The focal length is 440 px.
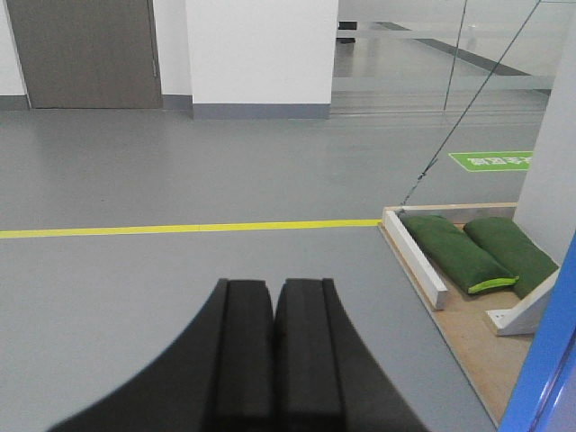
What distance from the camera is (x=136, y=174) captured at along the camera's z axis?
7.537 feet

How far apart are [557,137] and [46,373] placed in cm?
177.1

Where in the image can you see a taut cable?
(470, 103)

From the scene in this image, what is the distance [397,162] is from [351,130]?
55.8cm

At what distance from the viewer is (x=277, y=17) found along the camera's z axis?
2.832 metres

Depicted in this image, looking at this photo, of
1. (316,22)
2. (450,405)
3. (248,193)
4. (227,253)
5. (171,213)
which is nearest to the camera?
(450,405)

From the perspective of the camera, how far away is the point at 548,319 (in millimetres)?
556

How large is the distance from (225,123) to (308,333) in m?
2.983

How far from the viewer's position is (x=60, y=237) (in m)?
1.775

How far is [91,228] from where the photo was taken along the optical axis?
6.015 ft

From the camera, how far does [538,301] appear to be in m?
1.249

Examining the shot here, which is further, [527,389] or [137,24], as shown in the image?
[137,24]

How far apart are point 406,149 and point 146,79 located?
1.869 meters

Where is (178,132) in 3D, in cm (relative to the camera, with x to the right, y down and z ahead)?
(-62.1, -41.1, 284.8)

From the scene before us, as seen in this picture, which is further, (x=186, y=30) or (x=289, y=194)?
(x=186, y=30)

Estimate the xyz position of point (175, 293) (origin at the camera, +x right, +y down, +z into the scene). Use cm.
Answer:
(-33.3, 32.1, 147.4)

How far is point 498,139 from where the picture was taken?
278.5 centimetres

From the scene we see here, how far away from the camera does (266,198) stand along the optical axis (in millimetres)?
2070
